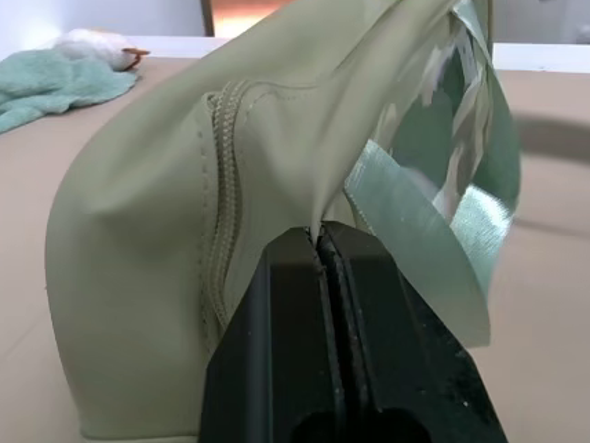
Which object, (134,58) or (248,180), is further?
(134,58)

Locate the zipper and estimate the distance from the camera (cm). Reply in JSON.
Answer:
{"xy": [222, 215], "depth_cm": 11.5}

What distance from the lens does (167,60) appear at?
0.668 meters

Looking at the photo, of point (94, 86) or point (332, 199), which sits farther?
point (94, 86)

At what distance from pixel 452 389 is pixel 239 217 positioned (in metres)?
0.063

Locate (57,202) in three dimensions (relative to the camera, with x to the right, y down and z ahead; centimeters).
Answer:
(-5.5, -0.5, 12.2)

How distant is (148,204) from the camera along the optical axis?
4.54 inches

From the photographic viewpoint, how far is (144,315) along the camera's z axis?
0.402ft

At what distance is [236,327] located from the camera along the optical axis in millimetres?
69

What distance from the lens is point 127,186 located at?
116mm

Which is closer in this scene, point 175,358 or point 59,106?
point 175,358

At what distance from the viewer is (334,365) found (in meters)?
0.063

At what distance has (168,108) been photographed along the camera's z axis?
12.6 cm

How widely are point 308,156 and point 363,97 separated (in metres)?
0.020

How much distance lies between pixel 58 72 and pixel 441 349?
587 mm

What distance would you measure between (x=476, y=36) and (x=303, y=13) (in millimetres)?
59

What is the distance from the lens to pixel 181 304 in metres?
0.123

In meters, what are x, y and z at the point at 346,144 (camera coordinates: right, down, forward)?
(0.010, -0.016, 0.110)
